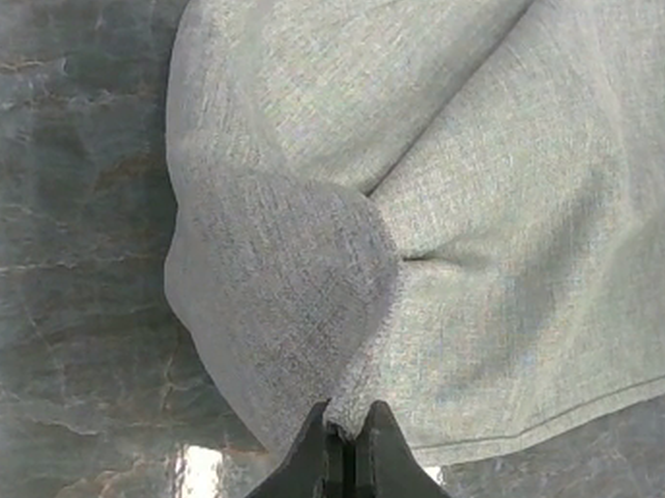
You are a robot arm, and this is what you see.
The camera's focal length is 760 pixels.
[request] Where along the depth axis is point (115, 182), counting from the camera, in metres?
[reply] Approximately 0.290 metres
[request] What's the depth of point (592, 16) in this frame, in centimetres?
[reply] Approximately 38.6 centimetres
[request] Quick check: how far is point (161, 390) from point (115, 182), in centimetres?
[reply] Approximately 8.1 centimetres
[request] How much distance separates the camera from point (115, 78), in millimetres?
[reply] Approximately 293 millimetres
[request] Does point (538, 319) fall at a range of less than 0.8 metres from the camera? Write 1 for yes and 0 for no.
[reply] 1
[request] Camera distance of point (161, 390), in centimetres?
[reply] Approximately 29.1 centimetres
